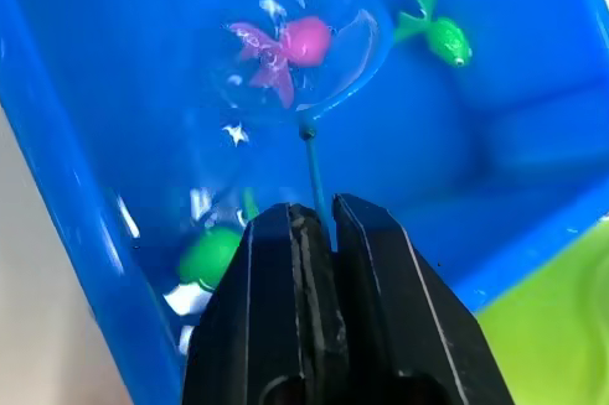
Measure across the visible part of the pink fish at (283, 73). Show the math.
Physical span ≈ 2.6 cm
Endpoints: (280, 34), (286, 106)
Apparent span = √((286 - 280)² + (106 - 34)²) = 72 px
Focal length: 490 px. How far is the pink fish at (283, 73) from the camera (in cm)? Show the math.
Distance from the camera = focal length × physical span / apparent span = 490 × 2.6 / 72 = 17.7 cm
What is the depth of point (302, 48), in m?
0.175
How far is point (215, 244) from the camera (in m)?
0.155
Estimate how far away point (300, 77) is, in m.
0.178
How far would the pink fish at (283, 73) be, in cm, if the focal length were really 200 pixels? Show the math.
Distance from the camera = focal length × physical span / apparent span = 200 × 2.6 / 72 = 7.2 cm
